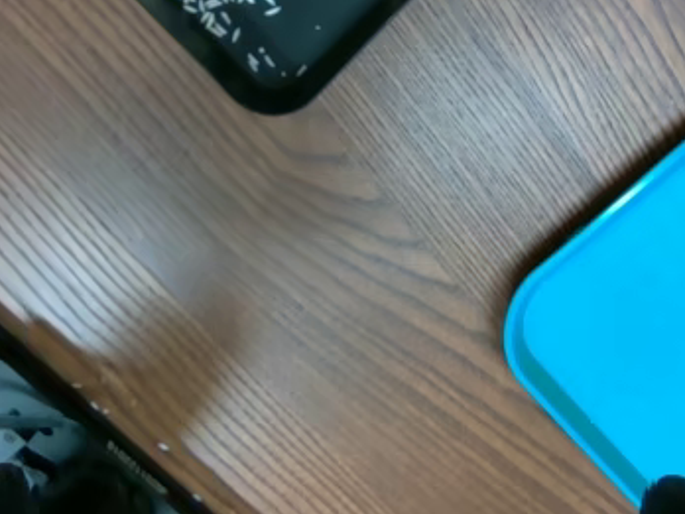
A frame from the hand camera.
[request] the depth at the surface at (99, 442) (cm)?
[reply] Its depth is about 34.3 cm.
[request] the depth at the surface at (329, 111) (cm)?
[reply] Its depth is about 32.5 cm.
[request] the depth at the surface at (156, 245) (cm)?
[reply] Its depth is about 34.4 cm.
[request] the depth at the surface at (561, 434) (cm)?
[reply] Its depth is about 38.4 cm.
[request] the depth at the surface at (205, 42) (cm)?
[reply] Its depth is about 31.1 cm.
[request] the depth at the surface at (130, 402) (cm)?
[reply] Its depth is about 37.3 cm.
